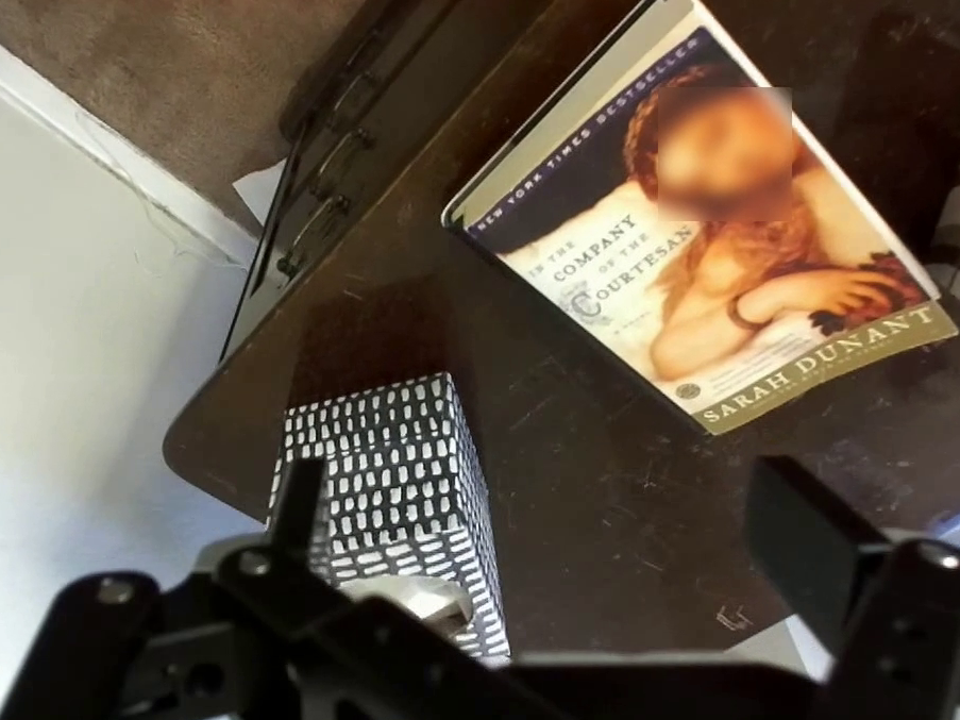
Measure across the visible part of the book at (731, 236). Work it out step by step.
Physical size ≈ 13.5 cm
Edge pixels: (617, 357), (820, 144)
Apparent size = √((820 − 617)² + (357 − 144)²) = 294 px
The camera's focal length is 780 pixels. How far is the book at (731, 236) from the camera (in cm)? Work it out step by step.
Depth = focal length × physical size ÷ apparent size = 780 × 13.5 ÷ 294 = 35.8 cm
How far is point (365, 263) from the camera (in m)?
0.439
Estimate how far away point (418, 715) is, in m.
0.080
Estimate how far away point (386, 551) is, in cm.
38.8
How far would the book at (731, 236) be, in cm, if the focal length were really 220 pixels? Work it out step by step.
Depth = focal length × physical size ÷ apparent size = 220 × 13.5 ÷ 294 = 10.1 cm
